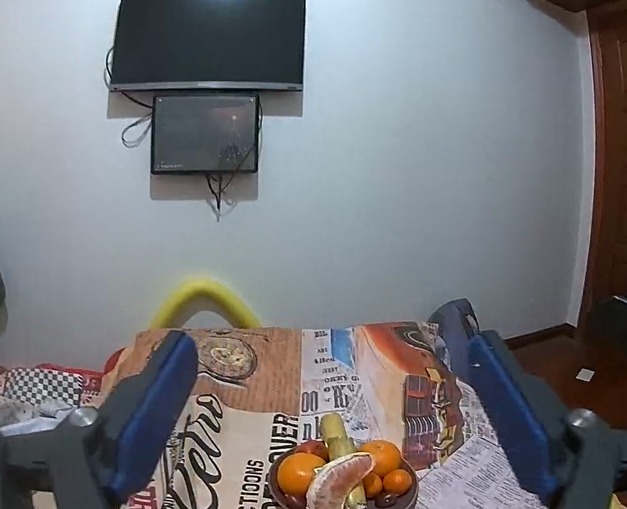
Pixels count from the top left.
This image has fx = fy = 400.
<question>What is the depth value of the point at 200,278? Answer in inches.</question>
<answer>roughly 59.5 inches</answer>
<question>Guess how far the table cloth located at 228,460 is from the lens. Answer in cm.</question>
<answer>roughly 51.4 centimetres</answer>
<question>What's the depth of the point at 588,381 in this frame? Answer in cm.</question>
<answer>roughly 159.7 centimetres</answer>
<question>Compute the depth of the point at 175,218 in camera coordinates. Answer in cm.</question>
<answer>roughly 144.4 centimetres</answer>
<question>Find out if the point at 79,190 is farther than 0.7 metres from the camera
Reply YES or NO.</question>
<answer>YES</answer>
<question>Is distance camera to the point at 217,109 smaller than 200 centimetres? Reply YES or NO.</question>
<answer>YES</answer>
